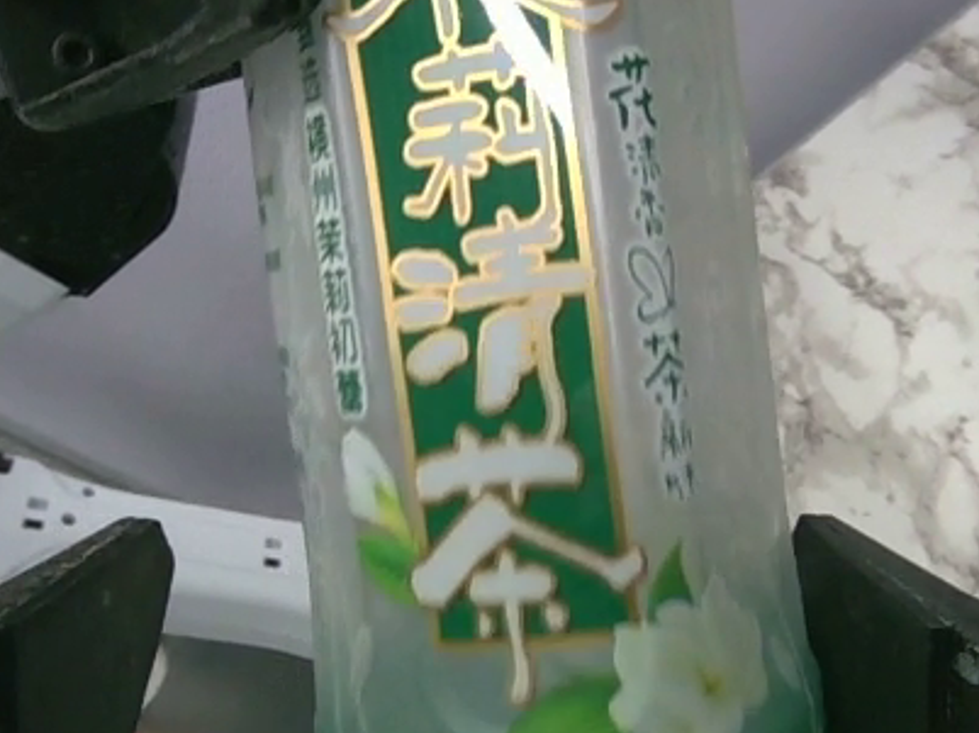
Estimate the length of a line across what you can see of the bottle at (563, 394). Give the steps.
Actual size ≈ 5.2 cm
Endpoints: (293, 424), (768, 372)
Apparent size = √((768 - 293)² + (424 - 372)²) = 478 px
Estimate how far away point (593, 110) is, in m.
0.102
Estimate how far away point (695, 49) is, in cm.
11.0
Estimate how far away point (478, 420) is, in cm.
10.4
